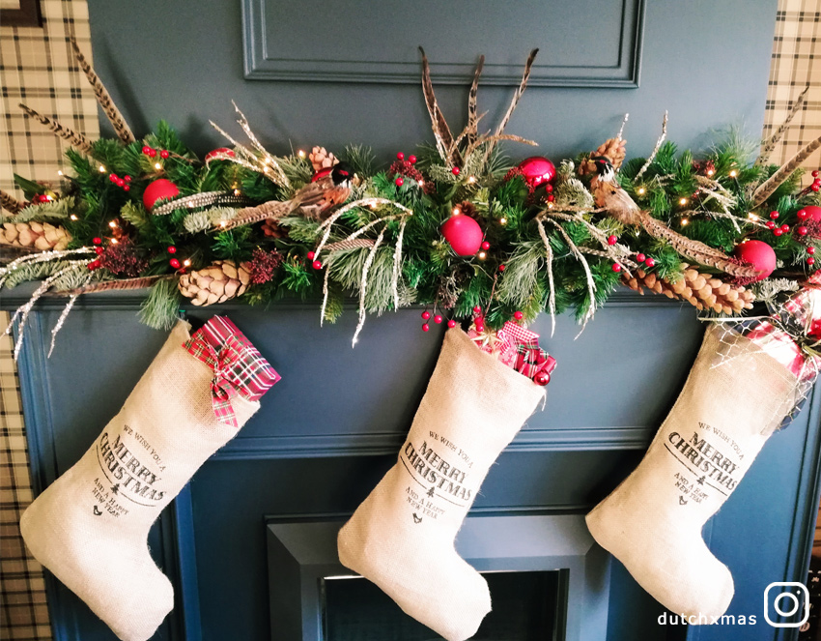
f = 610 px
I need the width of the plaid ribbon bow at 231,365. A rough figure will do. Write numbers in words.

eighty-six millimetres

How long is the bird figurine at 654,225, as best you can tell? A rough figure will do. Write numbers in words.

two hundred sixty-seven millimetres

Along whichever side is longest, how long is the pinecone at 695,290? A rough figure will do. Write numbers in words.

one hundred ninety-six millimetres

